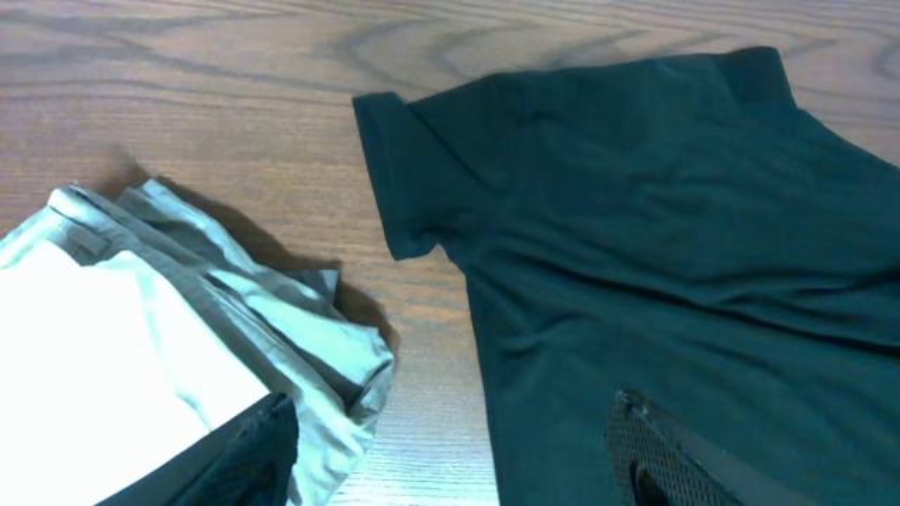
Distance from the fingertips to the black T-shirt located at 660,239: 0.363 m.
